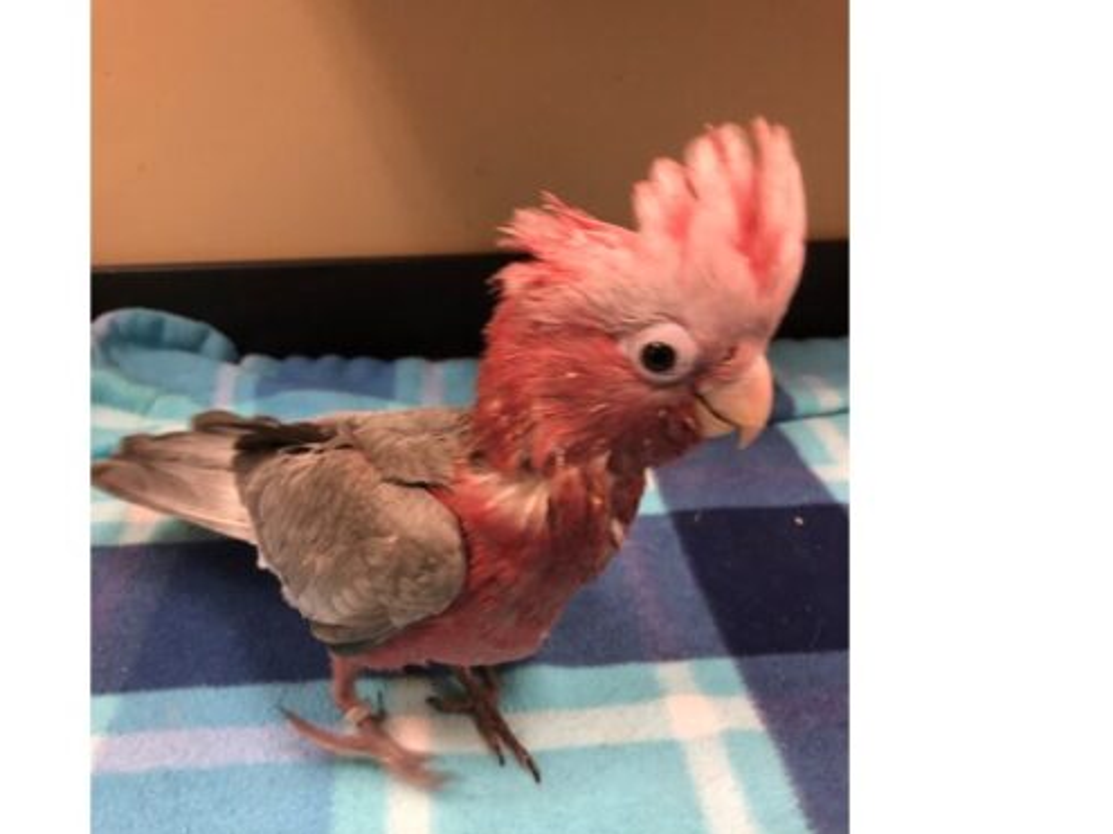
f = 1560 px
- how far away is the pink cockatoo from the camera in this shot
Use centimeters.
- 50.9 cm
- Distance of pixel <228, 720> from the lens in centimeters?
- 62.8 cm
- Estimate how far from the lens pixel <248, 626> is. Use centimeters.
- 67.3 cm
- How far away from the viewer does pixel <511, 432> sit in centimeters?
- 51.0 cm
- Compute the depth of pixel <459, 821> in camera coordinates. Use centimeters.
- 58.6 cm
